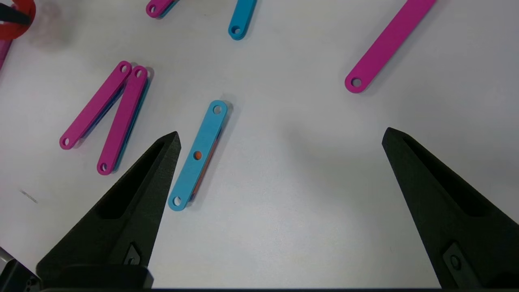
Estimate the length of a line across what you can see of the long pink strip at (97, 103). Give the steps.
Physical span ≈ 12.9 cm
Endpoints: (62, 148), (129, 63)
Span in pixels = √((129 − 62)² + (148 − 63)²) = 108 px
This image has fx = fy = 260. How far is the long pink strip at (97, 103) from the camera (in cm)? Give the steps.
Distance = focal length × physical span / span in pixels = 260 × 12.9 / 108 = 31.1 cm
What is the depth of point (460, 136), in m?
0.220
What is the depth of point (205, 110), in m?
0.281
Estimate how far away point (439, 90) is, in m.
0.228
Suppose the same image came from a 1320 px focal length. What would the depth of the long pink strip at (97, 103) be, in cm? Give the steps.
Distance = focal length × physical span / span in pixels = 1320 × 12.9 / 108 = 157.7 cm
